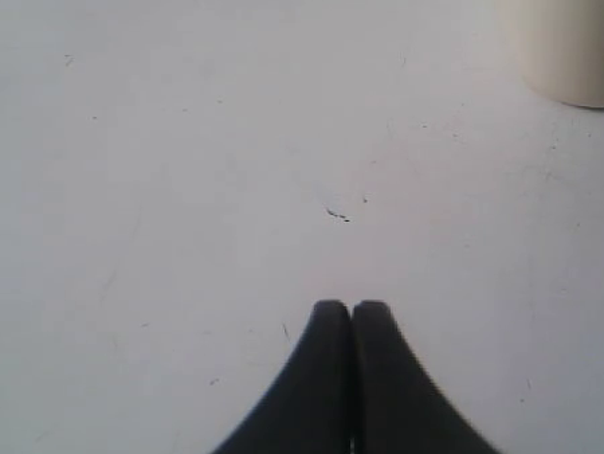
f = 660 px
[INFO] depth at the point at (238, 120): 40 cm
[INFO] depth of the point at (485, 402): 26 cm
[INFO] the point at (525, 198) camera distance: 33 cm
